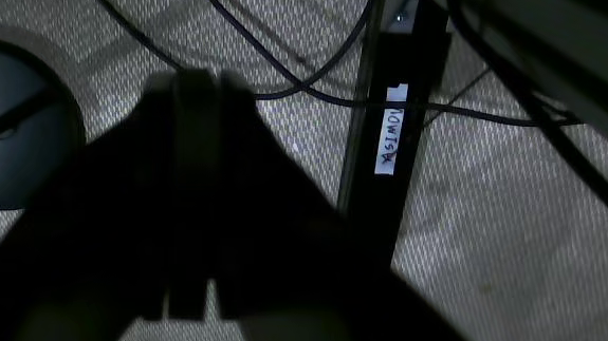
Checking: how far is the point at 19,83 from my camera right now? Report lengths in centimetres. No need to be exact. Roughly 77 cm
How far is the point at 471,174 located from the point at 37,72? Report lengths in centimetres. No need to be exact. Roughly 62 cm
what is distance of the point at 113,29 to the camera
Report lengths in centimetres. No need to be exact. Roughly 75 cm
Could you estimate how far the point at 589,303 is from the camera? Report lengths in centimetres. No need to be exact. Roughly 95 cm
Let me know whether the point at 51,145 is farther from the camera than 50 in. No
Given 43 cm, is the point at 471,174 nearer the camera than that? No
